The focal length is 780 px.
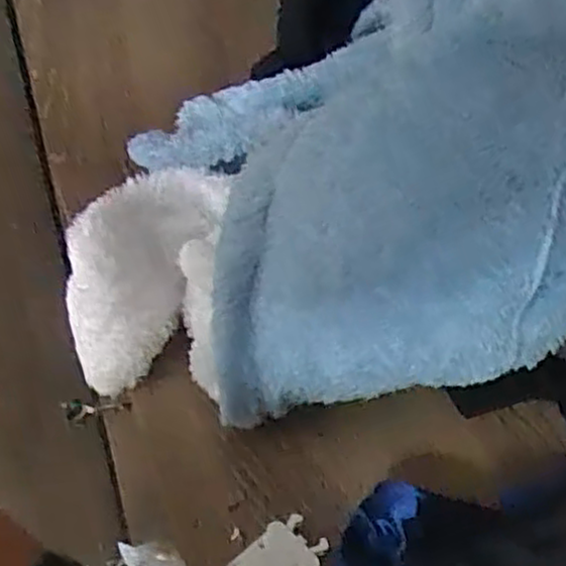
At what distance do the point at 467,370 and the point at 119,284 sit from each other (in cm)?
25.0

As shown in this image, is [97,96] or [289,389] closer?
[289,389]

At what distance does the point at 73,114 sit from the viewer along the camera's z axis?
66.4 centimetres

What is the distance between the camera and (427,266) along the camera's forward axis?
41.0cm

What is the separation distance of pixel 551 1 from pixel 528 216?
120 mm

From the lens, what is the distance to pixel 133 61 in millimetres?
650

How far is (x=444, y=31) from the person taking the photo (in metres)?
0.45

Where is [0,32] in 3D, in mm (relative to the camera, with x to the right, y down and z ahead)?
(-206, -181, 592)

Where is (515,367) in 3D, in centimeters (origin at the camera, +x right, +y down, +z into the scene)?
(14.2, 5.2, 47.1)

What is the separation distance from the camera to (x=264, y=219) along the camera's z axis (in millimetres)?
446

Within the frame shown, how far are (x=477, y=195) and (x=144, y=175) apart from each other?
27.9cm

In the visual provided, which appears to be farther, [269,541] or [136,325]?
[136,325]

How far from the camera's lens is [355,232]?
1.369ft

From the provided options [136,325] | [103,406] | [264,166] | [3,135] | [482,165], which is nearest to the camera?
[482,165]

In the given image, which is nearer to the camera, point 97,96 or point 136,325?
point 136,325

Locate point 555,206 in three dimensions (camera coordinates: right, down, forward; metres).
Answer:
(0.150, -0.042, 0.434)

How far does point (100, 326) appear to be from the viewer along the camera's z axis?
0.55 metres

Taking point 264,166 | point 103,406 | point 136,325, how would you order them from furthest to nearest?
point 103,406 → point 136,325 → point 264,166

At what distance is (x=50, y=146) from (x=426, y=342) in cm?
39.4

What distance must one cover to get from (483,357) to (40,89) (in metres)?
0.41

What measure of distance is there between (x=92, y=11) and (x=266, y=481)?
1.220 feet

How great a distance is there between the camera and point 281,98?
0.57 metres

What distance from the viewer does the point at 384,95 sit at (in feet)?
1.42
